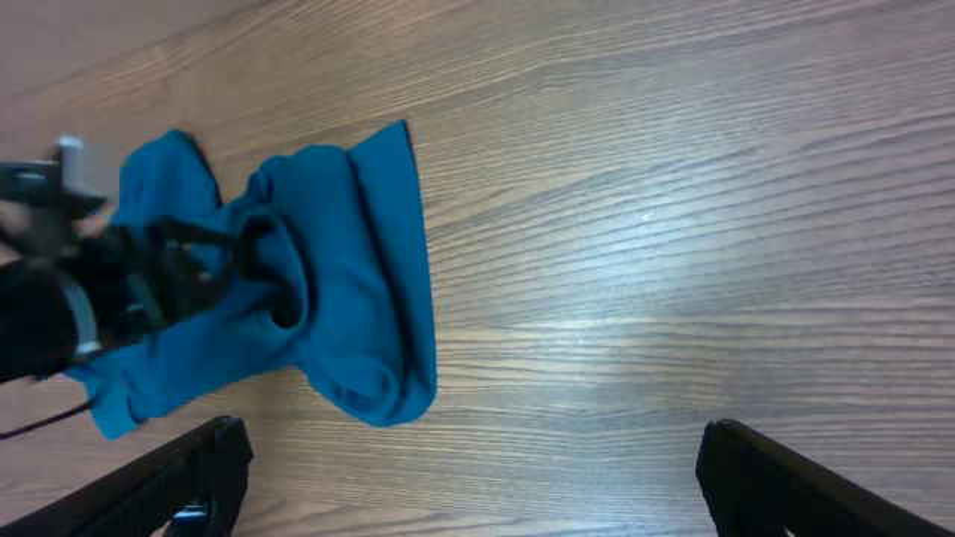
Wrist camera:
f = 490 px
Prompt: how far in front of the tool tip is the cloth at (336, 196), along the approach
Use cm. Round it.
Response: Roughly 36 cm.

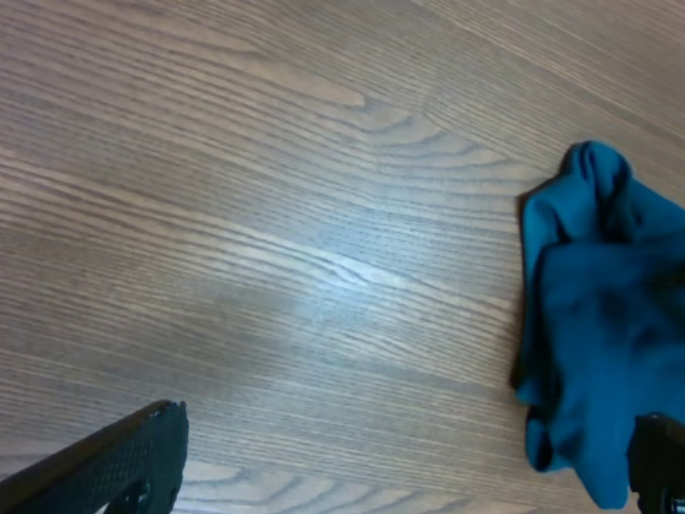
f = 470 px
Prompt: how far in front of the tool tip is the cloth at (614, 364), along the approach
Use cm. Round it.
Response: Roughly 22 cm.

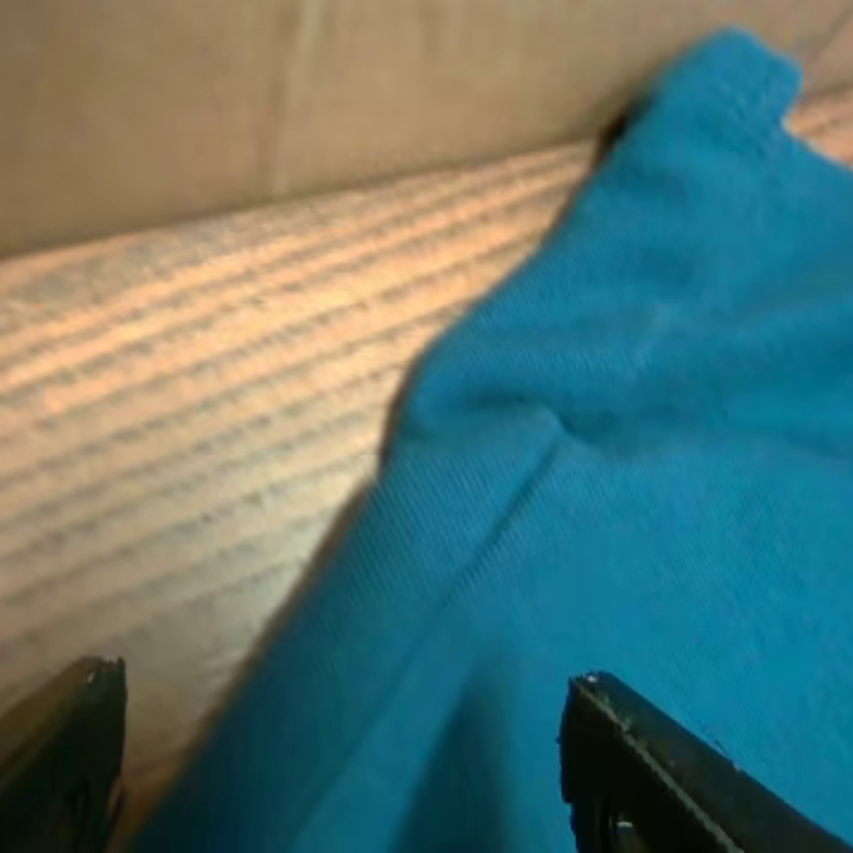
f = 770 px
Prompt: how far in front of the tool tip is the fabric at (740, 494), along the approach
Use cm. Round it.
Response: Roughly 5 cm.

